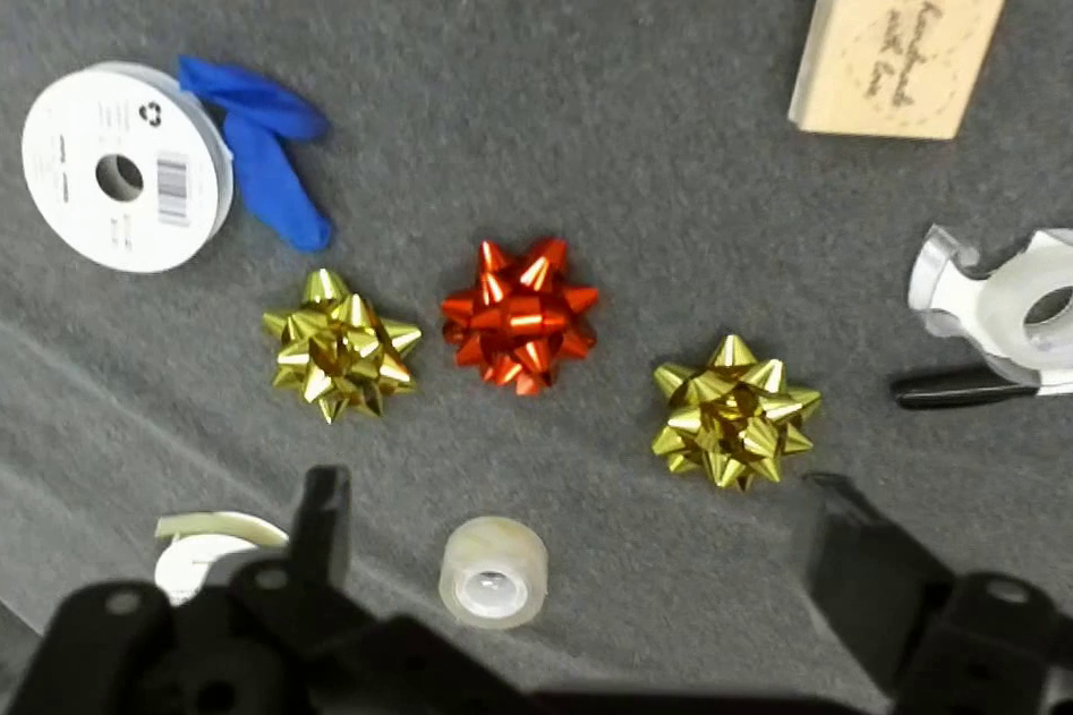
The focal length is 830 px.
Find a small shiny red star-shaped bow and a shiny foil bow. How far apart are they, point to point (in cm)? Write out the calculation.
Small shiny red star-shaped bow: at (518, 326), depth: about 33.4 cm
Shiny foil bow: at (729, 434), depth: about 35.2 cm
Offset in the image plane: about 10.1 cm
Depth offset = 35.2 - 33.4 = 1.8 cm
Total distance = sqrt(offset in the image plane^2 + depth offset^2) = sqrt(10.1^2 + 1.8^2) = 10.3 cm
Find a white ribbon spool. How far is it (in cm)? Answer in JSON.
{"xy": [125, 154], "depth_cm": 32.8}
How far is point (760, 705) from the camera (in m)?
0.095
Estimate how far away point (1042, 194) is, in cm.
30.7
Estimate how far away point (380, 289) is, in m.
0.365
